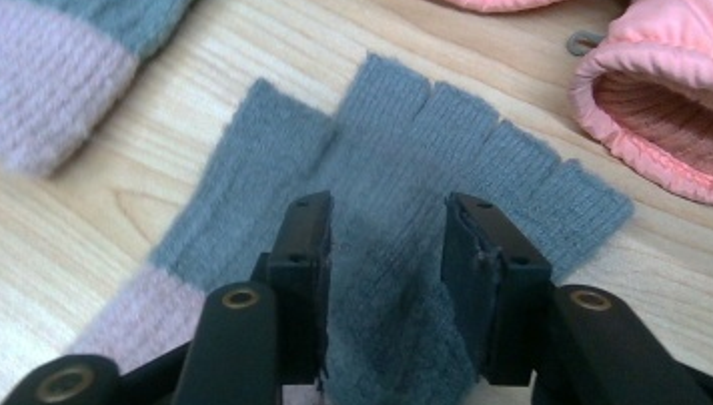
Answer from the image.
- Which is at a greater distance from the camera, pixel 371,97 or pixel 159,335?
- Pixel 371,97.
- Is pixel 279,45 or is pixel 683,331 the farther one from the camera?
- Pixel 279,45.
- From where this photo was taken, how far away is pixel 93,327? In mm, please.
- 123 mm.
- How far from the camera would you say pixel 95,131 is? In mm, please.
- 147 mm.
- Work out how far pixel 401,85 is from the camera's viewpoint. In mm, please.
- 138 mm.
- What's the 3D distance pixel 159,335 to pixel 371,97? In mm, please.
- 91 mm.
